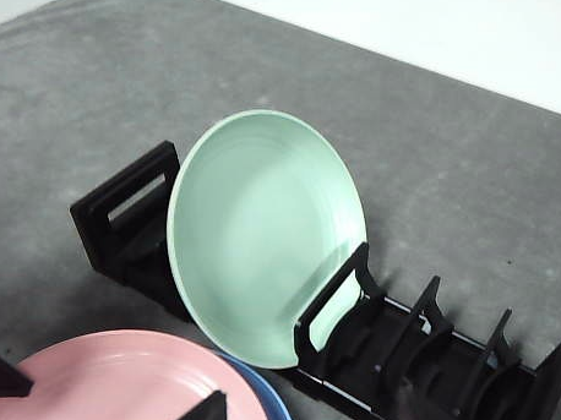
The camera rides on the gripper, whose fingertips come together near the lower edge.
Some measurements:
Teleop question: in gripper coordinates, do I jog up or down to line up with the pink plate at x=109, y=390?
down
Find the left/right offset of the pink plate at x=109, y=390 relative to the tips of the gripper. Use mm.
left 153 millimeters
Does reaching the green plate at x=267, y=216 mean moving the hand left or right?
left
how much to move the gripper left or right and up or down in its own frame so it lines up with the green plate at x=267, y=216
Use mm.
left 36 millimeters, then down 45 millimeters
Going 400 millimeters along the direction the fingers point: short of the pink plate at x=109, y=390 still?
no
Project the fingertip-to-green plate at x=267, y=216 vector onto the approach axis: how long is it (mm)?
332 millimeters
